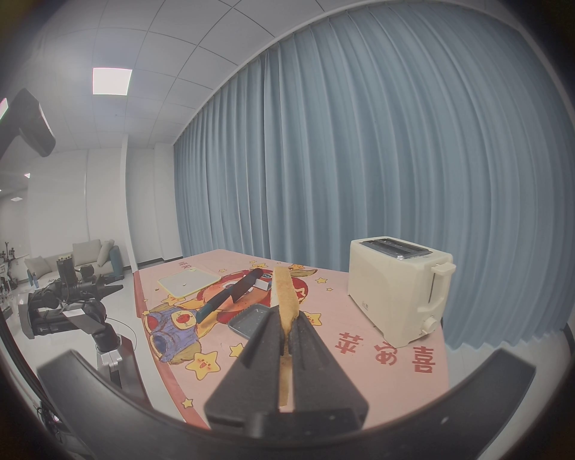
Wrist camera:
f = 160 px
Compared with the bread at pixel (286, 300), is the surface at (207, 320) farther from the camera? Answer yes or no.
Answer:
yes
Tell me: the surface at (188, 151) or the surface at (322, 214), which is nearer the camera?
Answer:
the surface at (322, 214)
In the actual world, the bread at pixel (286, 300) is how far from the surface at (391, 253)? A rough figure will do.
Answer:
26 cm
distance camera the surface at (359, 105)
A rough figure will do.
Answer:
80 cm
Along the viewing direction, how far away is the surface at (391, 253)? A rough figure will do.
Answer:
26 cm
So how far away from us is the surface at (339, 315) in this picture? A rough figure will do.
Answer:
33 cm
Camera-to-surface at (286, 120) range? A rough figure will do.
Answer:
115 cm
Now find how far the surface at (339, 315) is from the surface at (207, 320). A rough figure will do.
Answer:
32 cm
